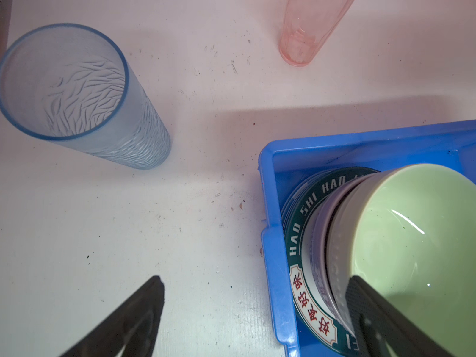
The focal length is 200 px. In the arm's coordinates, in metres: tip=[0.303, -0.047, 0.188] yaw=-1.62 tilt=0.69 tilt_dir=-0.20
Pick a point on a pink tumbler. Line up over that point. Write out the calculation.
Pink tumbler: at (312, 17)
Where the gripper would land: (236, 246)
Offset right in the image ~ 0.082 m
Offset up in the image ~ 0.252 m
Image right, in the arm's axes = (cos(yaw), sin(yaw)) = (cos(-1.62), sin(-1.62)) = (-0.049, -0.999)
Image up, in the arm's axes = (-sin(yaw), cos(yaw)) = (0.999, -0.049)
Move = offset right * image right + offset up * image up = 0.082 * (-0.049, -0.999) + 0.252 * (0.999, -0.049) = (0.248, -0.094) m
Target = tip + move = (0.303, -0.047) + (0.248, -0.094) = (0.551, -0.141) m
Length of the move = sqrt(0.248**2 + (-0.094)**2) = 0.265 m
Lined up already (within 0.02 m)? 0.265 >= 0.02, so no
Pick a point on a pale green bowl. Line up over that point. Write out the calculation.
Pale green bowl: at (419, 236)
Where the gripper would land: (236, 246)
Offset right in the image ~ 0.180 m
Offset up in the image ~ 0.016 m
Image right, in the arm's axes = (cos(yaw), sin(yaw)) = (cos(-1.62), sin(-1.62)) = (-0.049, -0.999)
Image up, in the arm's axes = (-sin(yaw), cos(yaw)) = (0.999, -0.049)
Move = offset right * image right + offset up * image up = 0.180 * (-0.049, -0.999) + 0.016 * (0.999, -0.049) = (0.007, -0.181) m
Target = tip + move = (0.303, -0.047) + (0.007, -0.181) = (0.310, -0.228) m
Length of the move = sqrt(0.007**2 + (-0.181)**2) = 0.181 m
Lined up already (within 0.02 m)? 0.181 >= 0.02, so no
